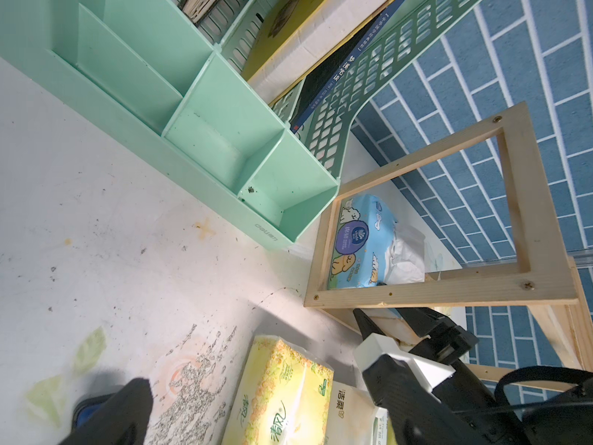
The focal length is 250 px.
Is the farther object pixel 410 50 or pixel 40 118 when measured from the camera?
pixel 410 50

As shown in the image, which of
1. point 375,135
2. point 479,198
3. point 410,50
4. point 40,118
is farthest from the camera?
point 479,198

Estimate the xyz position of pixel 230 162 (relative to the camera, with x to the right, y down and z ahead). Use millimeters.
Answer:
(-71, -58, 260)

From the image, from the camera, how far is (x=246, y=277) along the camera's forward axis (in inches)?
10.74

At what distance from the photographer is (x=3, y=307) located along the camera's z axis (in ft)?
0.451

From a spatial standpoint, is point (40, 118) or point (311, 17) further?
point (311, 17)

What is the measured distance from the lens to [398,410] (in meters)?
0.090

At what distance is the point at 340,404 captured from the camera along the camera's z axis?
276 millimetres

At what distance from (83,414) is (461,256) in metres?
0.976

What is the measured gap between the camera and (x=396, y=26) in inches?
14.98

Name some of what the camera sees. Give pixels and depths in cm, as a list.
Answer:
- light-blue tissue pack [360, 239]: 33.1 cm

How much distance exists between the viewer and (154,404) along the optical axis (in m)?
0.183

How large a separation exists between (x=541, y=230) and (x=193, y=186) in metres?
0.283

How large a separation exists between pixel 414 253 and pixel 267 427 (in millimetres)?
277

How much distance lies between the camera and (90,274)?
6.84 inches

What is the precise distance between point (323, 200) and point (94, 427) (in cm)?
24.9

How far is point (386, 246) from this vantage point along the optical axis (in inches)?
13.82

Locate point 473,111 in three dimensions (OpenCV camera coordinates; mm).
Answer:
(301, -178, 481)
